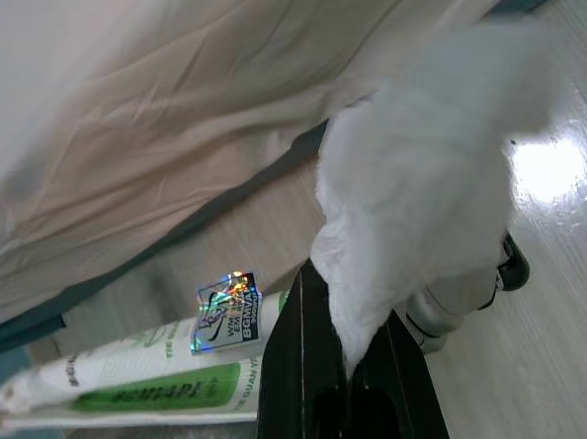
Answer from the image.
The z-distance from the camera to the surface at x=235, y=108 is 33.0 cm.
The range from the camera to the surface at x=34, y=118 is 28.6 cm.
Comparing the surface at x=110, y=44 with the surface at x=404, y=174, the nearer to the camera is the surface at x=404, y=174.
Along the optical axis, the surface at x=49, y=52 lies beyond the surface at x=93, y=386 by 11.3 cm.
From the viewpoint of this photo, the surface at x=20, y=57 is 27.7 cm away.
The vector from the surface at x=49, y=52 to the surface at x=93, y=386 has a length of 22.6 cm.
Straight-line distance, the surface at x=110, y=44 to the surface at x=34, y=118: 8.7 cm.
